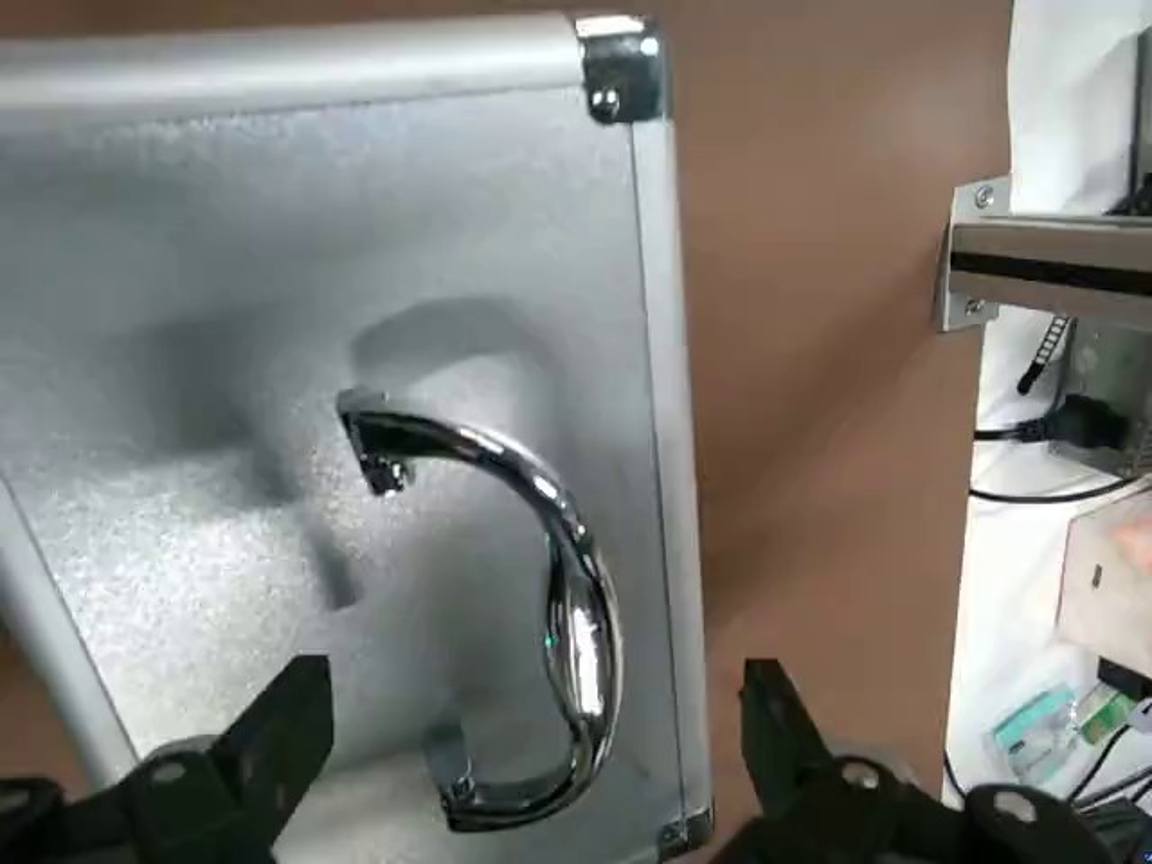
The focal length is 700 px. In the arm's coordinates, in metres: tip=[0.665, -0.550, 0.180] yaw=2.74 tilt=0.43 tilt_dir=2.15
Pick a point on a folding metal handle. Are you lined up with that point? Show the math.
Folding metal handle: at (560, 596)
Where the gripper would land: (518, 620)
Error right in the image ≈ 0.008 m
Error up in the image ≈ 0.013 m
Image right, in the arm's axes = (cos(yaw), sin(yaw)) = (cos(2.74), sin(2.74)) = (-0.920, 0.391)
Image up, in the arm's axes = (-sin(yaw), cos(yaw)) = (-0.391, -0.920)
Move = error right * image right + error up * image up = 0.008 * (-0.920, 0.391) + 0.013 * (-0.391, -0.920) = (-0.012, -0.009) m
New position = tip + move = (0.665, -0.550) + (-0.012, -0.009) = (0.653, -0.559) m
Distance to move = sqrt((-0.012)^2 + (-0.009)^2) = 0.015 m
Lined up (within 0.02 m)? 0.015 < 0.02, so yes
